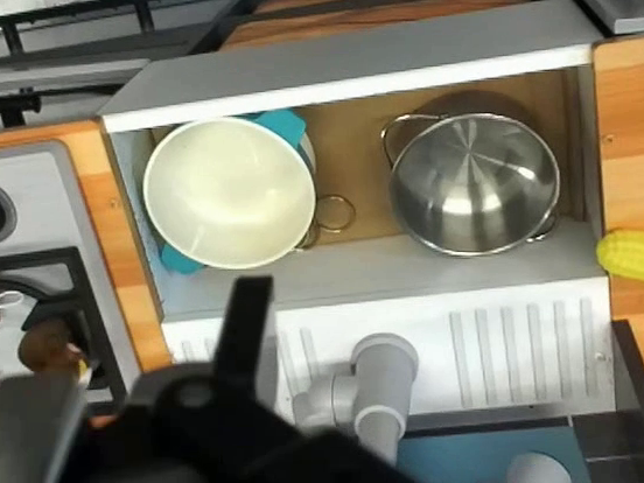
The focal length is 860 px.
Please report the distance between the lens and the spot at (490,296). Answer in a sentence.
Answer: The camera is 0.606 meters from the spot at (490,296).
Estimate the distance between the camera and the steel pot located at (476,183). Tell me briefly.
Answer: Roughly 0.639 meters from the viewpoint.
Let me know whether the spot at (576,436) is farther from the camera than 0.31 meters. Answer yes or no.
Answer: yes
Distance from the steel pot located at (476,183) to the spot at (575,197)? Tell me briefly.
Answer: Around 0.080 meters, point to point.
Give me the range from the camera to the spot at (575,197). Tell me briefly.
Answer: 0.648 meters.
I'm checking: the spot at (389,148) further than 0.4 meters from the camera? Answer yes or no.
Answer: yes
